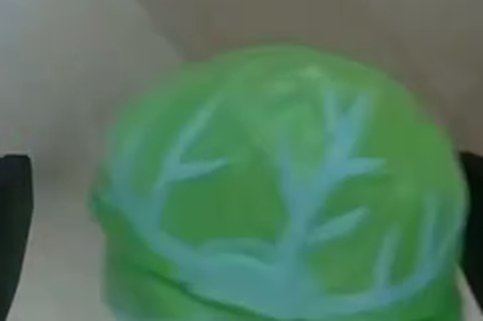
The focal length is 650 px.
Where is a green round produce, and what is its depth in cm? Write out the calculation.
Position in the image: (284, 154)
Edges: (104, 237), (464, 237)
Span in pixels = 464 - 104 = 360 px
Real span: about 4.4 cm
Distance from the camera = focal length * real span / span in pixels = 650 * 4.4 / 360 = 7.9 cm
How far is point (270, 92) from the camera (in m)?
0.076
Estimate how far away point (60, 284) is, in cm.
11.6
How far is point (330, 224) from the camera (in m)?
0.072
